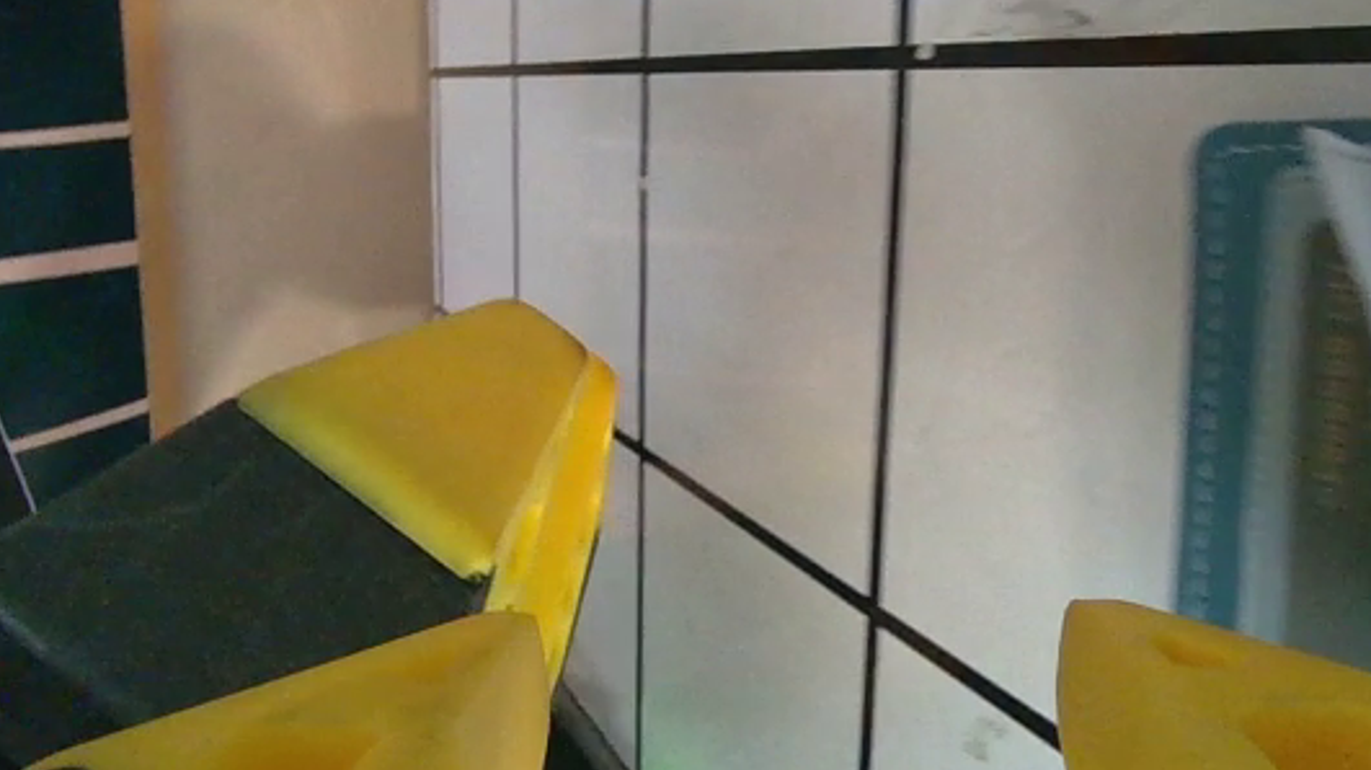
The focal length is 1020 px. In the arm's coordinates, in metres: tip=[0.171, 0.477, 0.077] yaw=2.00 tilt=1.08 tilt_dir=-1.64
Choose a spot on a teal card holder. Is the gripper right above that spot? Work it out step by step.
Teal card holder: pixel (1219, 404)
Going straight down, the gripper lands at: (1229, 547)
Offset right in the picture ≈ -0.002 m
Offset up in the picture ≈ 0.018 m
Picture right, in the arm's axes = (cos(yaw), sin(yaw)) = (cos(2.00), sin(2.00)) = (-0.416, 0.909)
Picture up, in the arm's axes = (-sin(yaw), cos(yaw)) = (-0.909, -0.416)
Move = offset right * picture right + offset up * picture up = -0.002 * (-0.416, 0.909) + 0.018 * (-0.909, -0.416) = (-0.016, -0.009) m
New position = tip + move = (0.171, 0.477) + (-0.016, -0.009) = (0.155, 0.468) m
Length of the move = sqrt((-0.016)^2 + (-0.009)^2) = 0.018 m
Lined up (within 0.02 m)? 0.018 < 0.02, so yes
